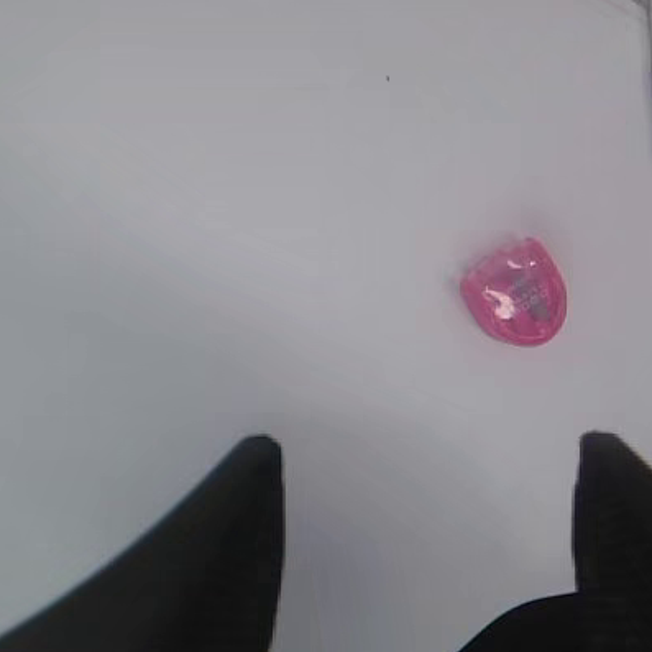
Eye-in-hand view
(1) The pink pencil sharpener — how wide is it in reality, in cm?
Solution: 3.8
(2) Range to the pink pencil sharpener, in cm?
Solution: 31.9
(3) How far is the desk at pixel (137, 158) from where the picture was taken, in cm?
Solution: 29.3
